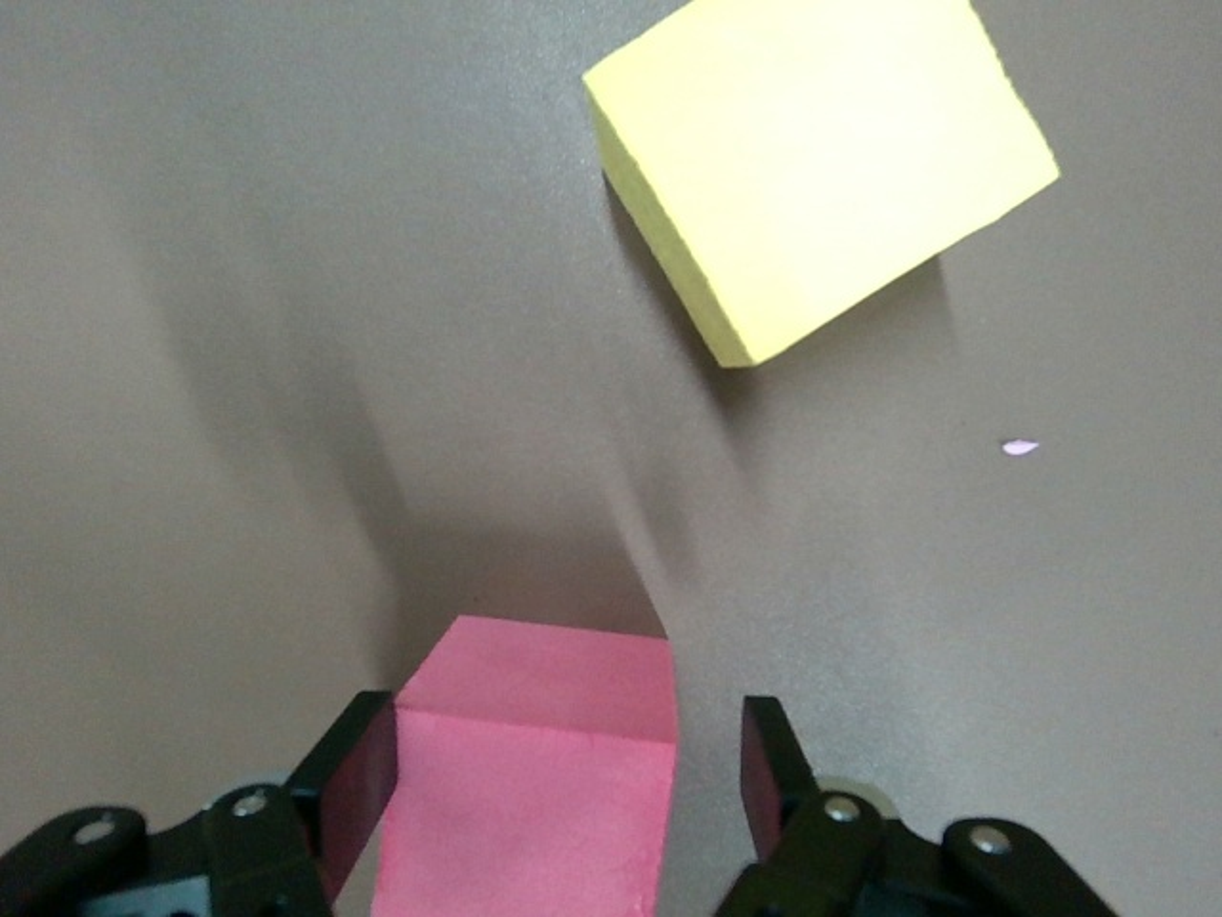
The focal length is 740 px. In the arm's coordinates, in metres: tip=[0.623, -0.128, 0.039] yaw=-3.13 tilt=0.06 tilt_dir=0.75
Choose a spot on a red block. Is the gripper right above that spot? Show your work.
Red block: pixel (537, 763)
Where the gripper would land: (570, 746)
Gap right in the picture: about -0.004 m
Gap up in the picture: about 0.006 m, ignoring height (the point only appears below the landing spot because of the viewpoint)
Picture right, in the arm's axes = (cos(yaw), sin(yaw)) = (cos(-3.13), sin(-3.13)) = (-1.000, -0.012)
Picture up, in the arm's axes = (-sin(yaw), cos(yaw)) = (0.012, -1.000)
Move = gap right * picture right + gap up * picture up = -0.004 * (-1.000, -0.012) + 0.006 * (0.012, -1.000) = (0.004, -0.006) m
Target = tip + move = (0.623, -0.128) + (0.004, -0.006) = (0.627, -0.134) m
Length of the move = sqrt(0.004^2 + (-0.006)^2) = 0.007 m
Lined up (within 0.02 m)? 0.007 < 0.02, so yes
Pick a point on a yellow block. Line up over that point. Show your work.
Yellow block: pixel (816, 169)
Where the gripper would land: (570, 746)
Gap right in the picture: about 0.049 m
Gap up in the picture: about 0.116 m
Picture right, in the arm's axes = (cos(yaw), sin(yaw)) = (cos(-3.13), sin(-3.13)) = (-1.000, -0.012)
Picture up, in the arm's axes = (-sin(yaw), cos(yaw)) = (0.012, -1.000)
Move = gap right * picture right + gap up * picture up = 0.049 * (-1.000, -0.012) + 0.116 * (0.012, -1.000) = (-0.048, -0.117) m
Target = tip + move = (0.623, -0.128) + (-0.048, -0.117) = (0.575, -0.245) m
Length of the move = sqrt((-0.048)^2 + (-0.117)^2) = 0.126 m
Already lined up (within 0.02 m)? 0.126 >= 0.02, so no
